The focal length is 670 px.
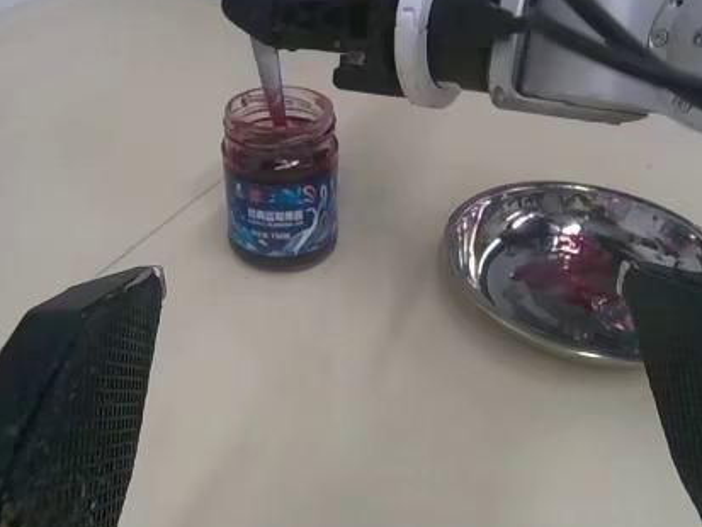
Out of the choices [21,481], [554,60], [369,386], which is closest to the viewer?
[21,481]

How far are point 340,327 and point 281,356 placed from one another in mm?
32

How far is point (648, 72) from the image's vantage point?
196 mm

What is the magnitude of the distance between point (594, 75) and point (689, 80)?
3.2cm

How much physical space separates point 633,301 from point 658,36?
0.142 m

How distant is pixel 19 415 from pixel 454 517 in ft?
0.656

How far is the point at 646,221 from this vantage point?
353 millimetres

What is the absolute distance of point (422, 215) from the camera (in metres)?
0.390

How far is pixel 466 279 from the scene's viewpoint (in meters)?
0.309

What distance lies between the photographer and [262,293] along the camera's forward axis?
329 millimetres

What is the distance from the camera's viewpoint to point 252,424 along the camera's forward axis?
0.265m

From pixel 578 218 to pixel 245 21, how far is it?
20.2 centimetres

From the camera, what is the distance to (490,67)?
23.9cm

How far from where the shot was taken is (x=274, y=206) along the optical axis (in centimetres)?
31.6

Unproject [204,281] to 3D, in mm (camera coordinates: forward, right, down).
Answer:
(335, -74, 9)

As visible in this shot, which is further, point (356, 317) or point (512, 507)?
point (356, 317)

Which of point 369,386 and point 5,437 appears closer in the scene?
point 5,437

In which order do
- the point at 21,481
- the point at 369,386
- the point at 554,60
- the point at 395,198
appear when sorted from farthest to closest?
the point at 395,198 > the point at 369,386 > the point at 554,60 > the point at 21,481

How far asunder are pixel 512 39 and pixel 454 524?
0.550ft

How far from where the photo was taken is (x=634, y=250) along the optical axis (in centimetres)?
34.9

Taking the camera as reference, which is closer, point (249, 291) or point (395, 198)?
point (249, 291)

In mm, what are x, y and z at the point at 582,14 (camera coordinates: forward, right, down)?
(203, 71, -77)

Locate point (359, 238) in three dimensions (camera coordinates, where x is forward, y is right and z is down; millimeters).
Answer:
(369, 4, -13)
